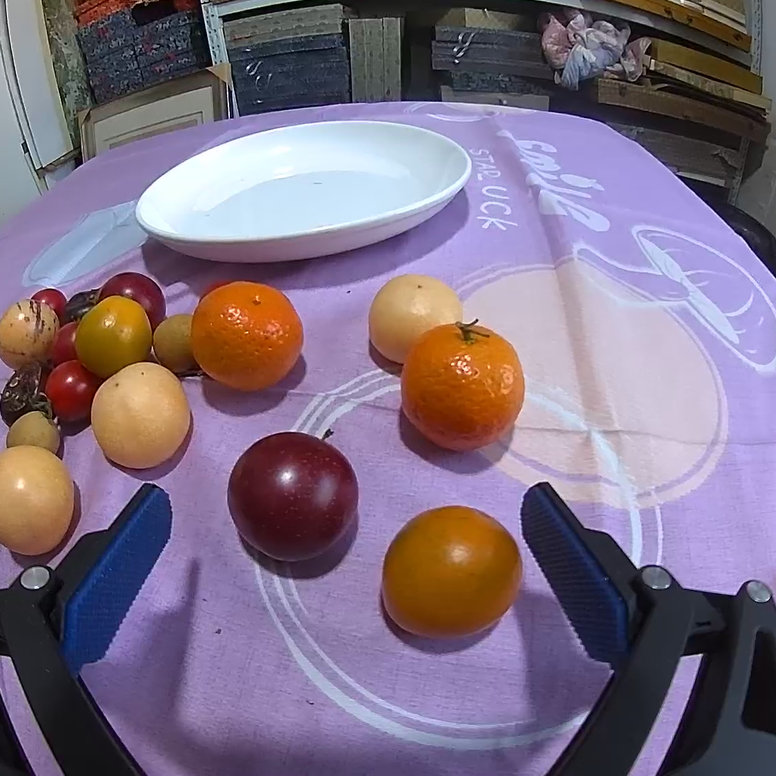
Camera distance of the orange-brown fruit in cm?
9.6
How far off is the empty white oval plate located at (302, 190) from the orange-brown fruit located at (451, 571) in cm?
31.2
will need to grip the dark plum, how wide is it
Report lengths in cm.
4.0
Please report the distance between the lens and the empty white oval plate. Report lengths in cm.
32.8
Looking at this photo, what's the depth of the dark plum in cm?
11.6
